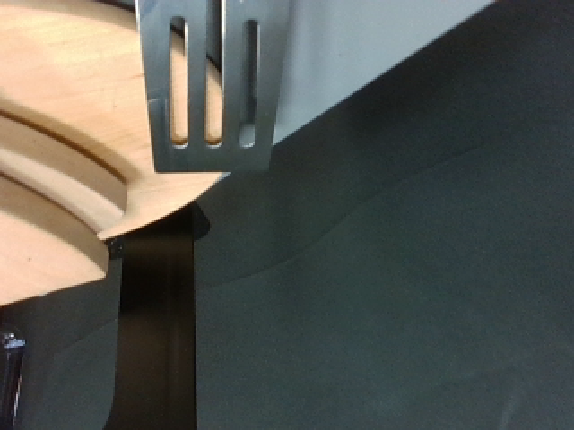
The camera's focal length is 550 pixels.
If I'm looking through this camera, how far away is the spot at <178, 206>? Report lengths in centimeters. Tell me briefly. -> From the lens, the spot at <178, 206> is about 23.2 centimeters away.
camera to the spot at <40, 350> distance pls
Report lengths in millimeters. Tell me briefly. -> The estimated depth of the spot at <40, 350> from the camera is 587 millimeters.
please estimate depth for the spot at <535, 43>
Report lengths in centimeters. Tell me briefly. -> From the lens, the spot at <535, 43> is about 34.0 centimeters away.
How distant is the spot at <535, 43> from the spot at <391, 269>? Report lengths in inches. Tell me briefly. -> The spot at <391, 269> and the spot at <535, 43> are 6.5 inches apart.
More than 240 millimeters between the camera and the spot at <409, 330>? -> Yes
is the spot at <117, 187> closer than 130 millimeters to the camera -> No
